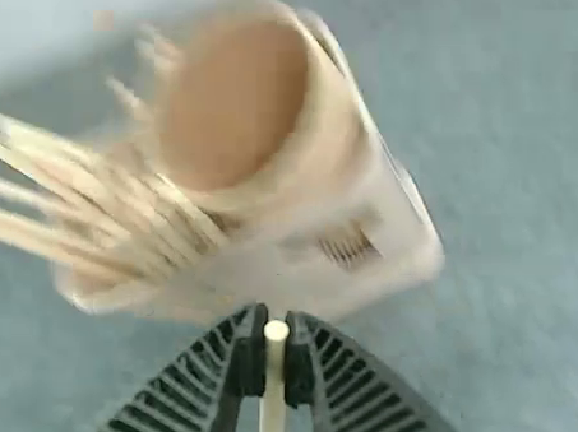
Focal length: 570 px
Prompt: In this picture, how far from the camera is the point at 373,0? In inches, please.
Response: 15.9 in

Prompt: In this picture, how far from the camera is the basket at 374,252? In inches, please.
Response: 11.8 in

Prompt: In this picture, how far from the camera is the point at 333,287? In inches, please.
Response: 12.9 in

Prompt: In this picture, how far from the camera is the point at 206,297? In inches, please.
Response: 10.7 in

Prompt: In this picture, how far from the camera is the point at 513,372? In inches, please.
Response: 12.2 in

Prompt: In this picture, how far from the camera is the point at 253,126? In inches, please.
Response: 10.2 in

